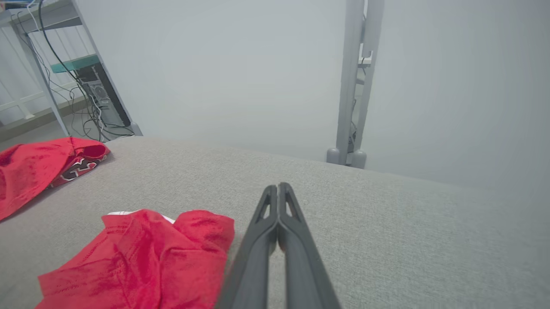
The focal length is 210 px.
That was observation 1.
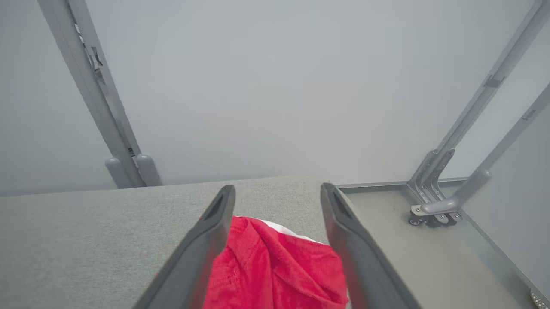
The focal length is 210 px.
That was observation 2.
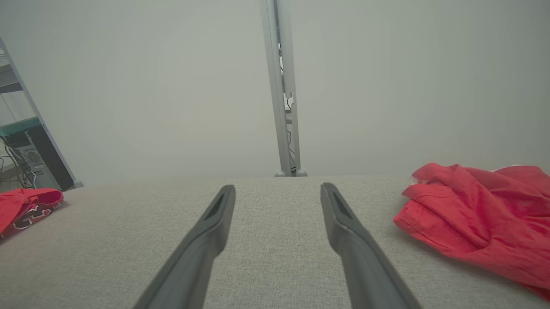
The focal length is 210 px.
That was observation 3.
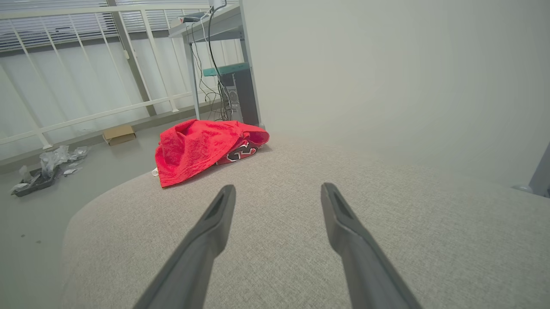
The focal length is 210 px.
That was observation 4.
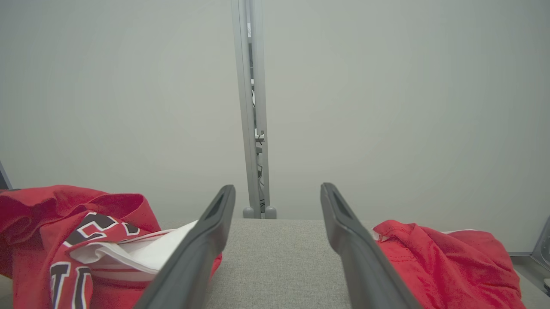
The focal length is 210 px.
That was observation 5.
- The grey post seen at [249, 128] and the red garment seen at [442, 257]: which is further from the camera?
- the grey post
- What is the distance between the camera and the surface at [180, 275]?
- 62 mm
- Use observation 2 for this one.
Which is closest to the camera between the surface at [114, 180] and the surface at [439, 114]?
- the surface at [114, 180]
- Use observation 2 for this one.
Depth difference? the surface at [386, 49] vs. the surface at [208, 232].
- 451 mm
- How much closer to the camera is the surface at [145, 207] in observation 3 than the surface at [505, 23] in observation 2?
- 152 mm
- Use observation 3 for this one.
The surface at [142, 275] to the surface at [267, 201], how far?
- 189 mm
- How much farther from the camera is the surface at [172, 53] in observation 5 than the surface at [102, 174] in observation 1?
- 198 mm
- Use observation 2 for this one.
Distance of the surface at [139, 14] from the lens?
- 388 mm
